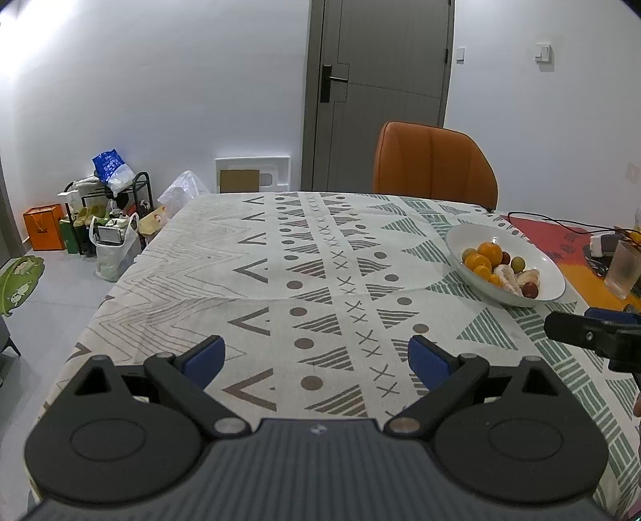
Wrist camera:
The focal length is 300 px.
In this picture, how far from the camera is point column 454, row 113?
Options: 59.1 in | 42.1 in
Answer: 59.1 in
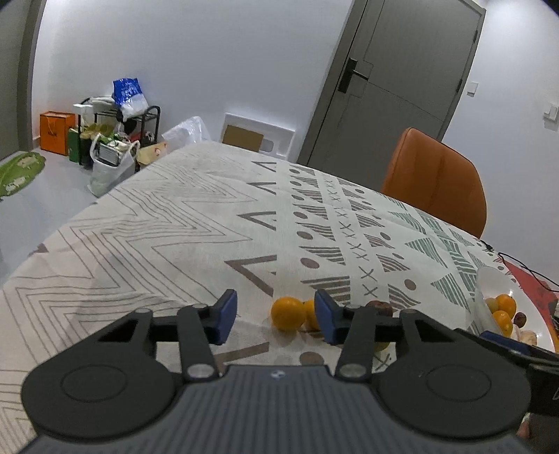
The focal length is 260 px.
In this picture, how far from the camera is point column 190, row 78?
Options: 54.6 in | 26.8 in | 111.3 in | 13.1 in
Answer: 54.6 in
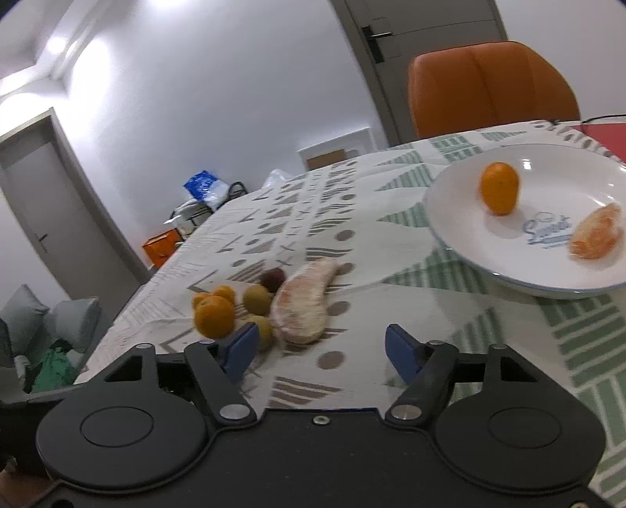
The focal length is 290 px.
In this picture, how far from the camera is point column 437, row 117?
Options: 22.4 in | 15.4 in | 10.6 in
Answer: 22.4 in
